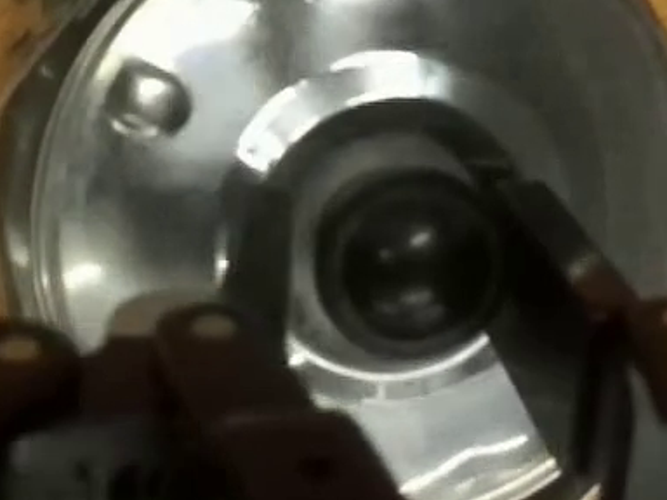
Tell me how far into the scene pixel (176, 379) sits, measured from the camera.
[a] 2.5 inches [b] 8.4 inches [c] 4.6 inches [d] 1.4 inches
[c] 4.6 inches
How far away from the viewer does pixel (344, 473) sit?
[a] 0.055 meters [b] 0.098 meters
[b] 0.098 meters
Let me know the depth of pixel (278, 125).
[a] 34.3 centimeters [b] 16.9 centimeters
[b] 16.9 centimeters
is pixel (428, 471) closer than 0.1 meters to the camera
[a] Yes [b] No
[b] No
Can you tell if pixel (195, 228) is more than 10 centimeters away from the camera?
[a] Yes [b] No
[a] Yes
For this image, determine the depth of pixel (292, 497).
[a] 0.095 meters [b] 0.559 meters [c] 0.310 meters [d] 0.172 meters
[a] 0.095 meters
